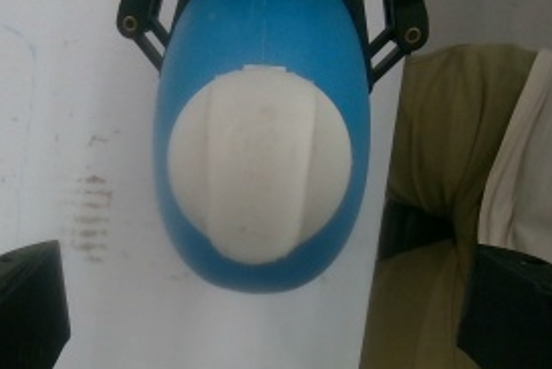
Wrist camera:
- I want to know how far the white cap at (260,142) is from the camera. Use m. Answer in JSON.
- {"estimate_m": 0.073}
- Estimate the white cap at (260,142)'s real width, not how big it looks in the image. Use m. Answer in JSON.
- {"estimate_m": 0.033}
